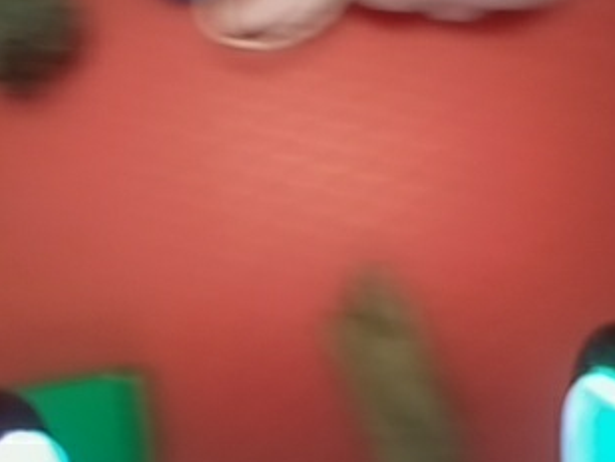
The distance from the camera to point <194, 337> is 179 mm.
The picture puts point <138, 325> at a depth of 179 mm.
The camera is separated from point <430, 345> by 180 mm.
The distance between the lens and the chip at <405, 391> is 172 mm.
